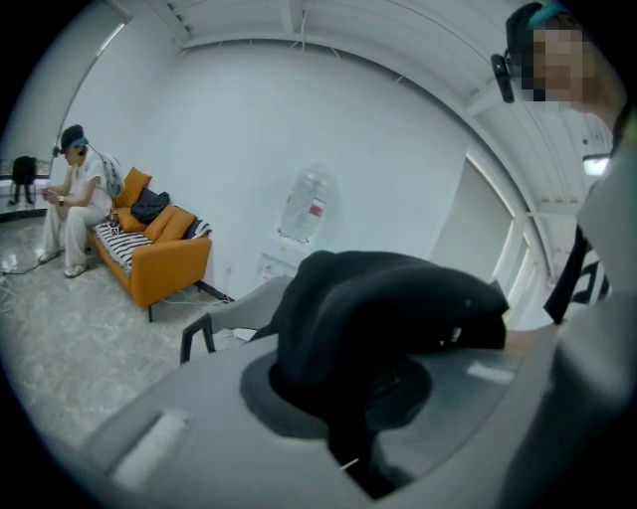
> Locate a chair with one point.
234,318
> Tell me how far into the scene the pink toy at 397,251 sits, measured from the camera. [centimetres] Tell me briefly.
This photo doesn't show any pink toy.
